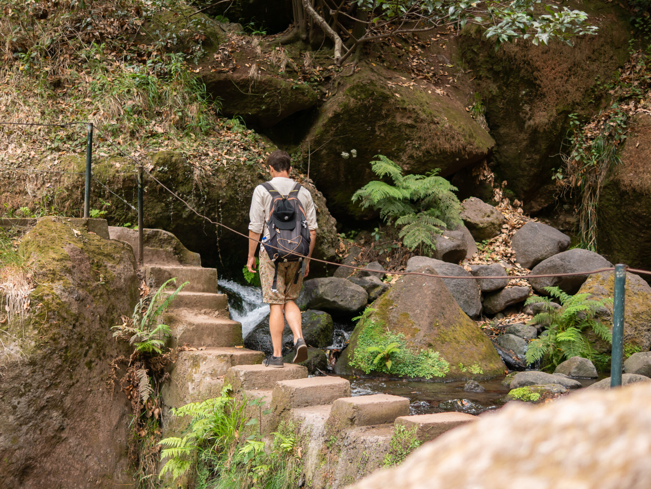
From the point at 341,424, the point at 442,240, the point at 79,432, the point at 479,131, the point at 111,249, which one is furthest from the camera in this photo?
the point at 479,131

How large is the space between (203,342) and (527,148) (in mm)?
9761

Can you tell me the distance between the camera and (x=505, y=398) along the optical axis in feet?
17.6

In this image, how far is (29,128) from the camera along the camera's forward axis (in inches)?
309

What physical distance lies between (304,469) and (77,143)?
6.57 m

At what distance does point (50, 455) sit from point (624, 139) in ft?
37.6

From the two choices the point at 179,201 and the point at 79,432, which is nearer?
the point at 79,432

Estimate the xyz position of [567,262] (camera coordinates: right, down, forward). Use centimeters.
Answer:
(448, 34, 895)

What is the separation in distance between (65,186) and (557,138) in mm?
10465

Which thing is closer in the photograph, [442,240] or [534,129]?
[442,240]

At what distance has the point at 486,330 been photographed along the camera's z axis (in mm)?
8305

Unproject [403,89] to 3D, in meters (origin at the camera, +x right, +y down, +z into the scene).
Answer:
(1.69, -3.35, 10.47)

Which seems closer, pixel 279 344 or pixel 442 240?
pixel 279 344

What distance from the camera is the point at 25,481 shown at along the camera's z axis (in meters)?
3.69

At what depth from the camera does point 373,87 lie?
32.7 feet

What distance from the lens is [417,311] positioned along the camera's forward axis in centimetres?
660

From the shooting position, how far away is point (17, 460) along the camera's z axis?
3639 mm

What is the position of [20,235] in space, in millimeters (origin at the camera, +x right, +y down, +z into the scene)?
(-3235, -99, 5121)

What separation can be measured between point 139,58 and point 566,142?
9666 mm

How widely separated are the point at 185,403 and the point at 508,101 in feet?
34.8

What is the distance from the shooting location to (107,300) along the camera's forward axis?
450 centimetres

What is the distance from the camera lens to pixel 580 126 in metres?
11.4

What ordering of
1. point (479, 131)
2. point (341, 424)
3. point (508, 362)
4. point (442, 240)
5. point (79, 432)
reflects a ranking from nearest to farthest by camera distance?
point (341, 424), point (79, 432), point (508, 362), point (442, 240), point (479, 131)
